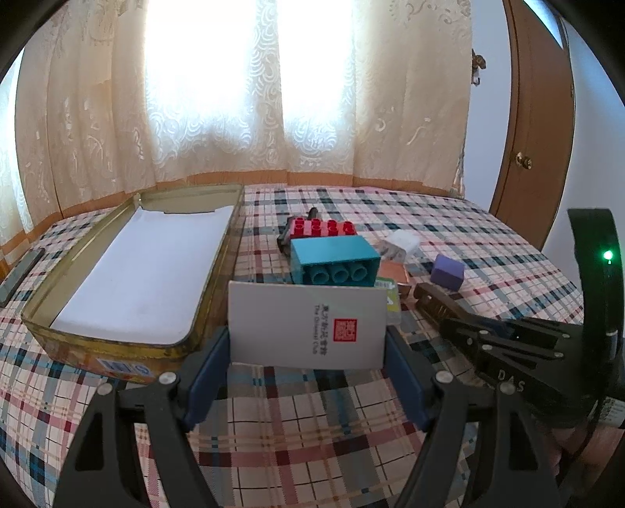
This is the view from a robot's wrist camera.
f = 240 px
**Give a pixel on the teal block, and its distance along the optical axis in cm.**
(x=336, y=260), 16.9 cm

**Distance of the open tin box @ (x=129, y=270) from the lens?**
About 22.0 cm.

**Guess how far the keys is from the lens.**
I'd need a view that shows the keys, and this one doesn't.

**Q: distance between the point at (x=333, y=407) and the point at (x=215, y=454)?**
About 8.0 cm.

